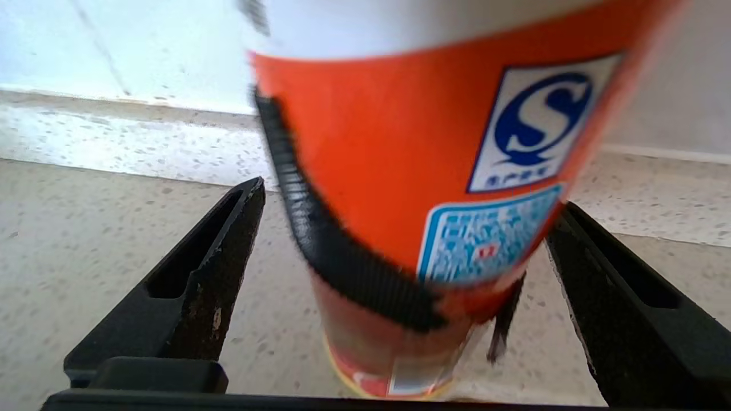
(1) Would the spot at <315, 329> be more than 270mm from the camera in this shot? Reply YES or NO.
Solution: NO
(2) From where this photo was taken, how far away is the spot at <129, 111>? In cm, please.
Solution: 19.6cm
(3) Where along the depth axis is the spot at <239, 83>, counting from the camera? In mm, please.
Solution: 182mm
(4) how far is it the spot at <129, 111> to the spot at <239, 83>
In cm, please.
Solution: 6.6cm
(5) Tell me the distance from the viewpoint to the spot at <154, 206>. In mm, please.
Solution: 210mm
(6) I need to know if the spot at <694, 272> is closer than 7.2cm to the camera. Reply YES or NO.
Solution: NO
